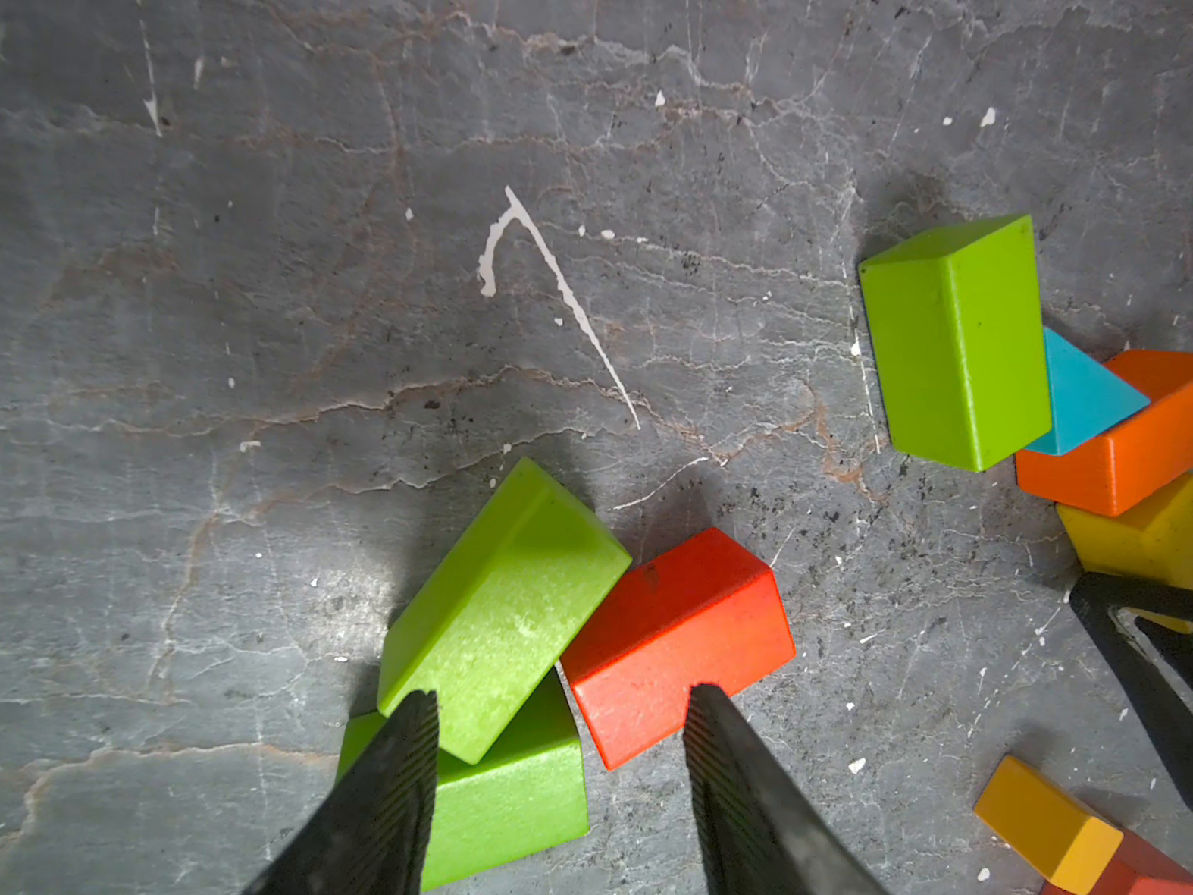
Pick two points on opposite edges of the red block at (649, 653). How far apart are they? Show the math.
Physical span: about 5.9 cm
Edge pixels: (575, 698), (774, 578)
Apparent span = sqrt((774 - 575)^2 + (698 - 578)^2) = 232 px
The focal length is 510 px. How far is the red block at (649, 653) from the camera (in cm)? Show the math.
Distance = focal length * physical span / apparent span = 510 * 5.9 / 232 = 13.0 cm
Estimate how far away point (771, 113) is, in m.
0.140
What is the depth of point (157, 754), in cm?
13.2
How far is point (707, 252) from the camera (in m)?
0.143
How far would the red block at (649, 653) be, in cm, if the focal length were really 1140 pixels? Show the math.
Distance = focal length * physical span / apparent span = 1140 * 5.9 / 232 = 29.0 cm
